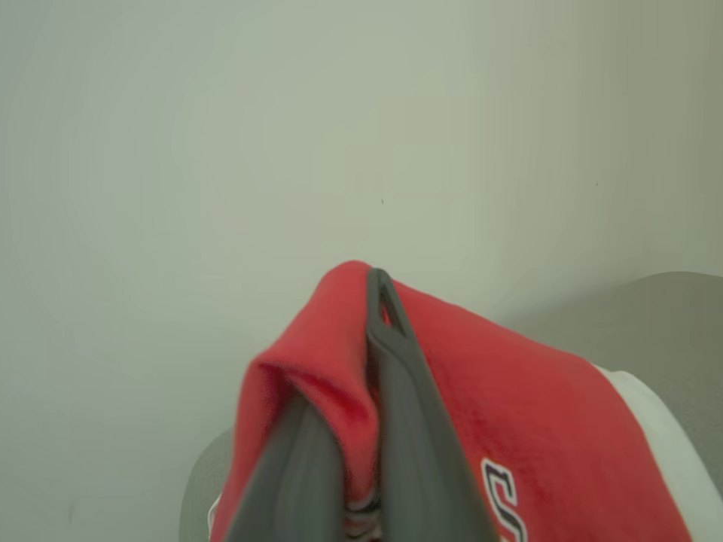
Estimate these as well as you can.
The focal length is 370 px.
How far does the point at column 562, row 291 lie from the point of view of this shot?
0.819 metres.
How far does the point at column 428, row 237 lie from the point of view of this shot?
0.667 metres.
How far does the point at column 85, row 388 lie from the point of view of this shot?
0.531 metres.
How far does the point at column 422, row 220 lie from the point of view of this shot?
0.653 metres.
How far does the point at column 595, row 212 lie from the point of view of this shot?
0.794 metres.
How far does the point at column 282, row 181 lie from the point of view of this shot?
0.549 metres.
